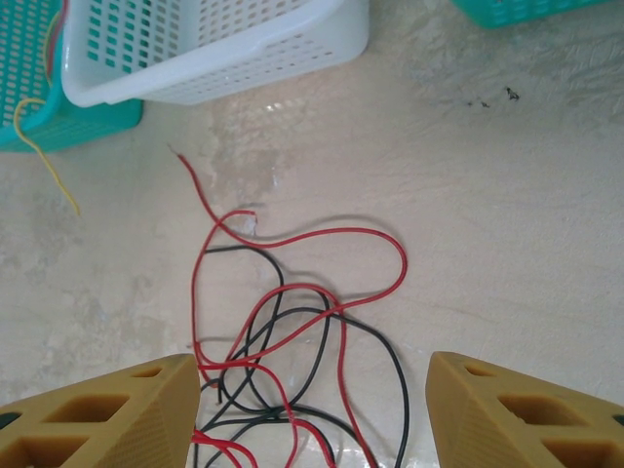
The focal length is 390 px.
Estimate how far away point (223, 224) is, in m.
0.348
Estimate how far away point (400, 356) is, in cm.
25.7
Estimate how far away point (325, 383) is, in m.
0.282
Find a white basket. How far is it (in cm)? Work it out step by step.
Pixel: (127, 56)
Edge pixels: (63, 53), (360, 53)
Span in pixels = 360 - 63 = 297 px
Real span: about 23.9 cm
Distance from the camera = focal length * real span / span in pixels = 390 * 23.9 / 297 = 31.4 cm
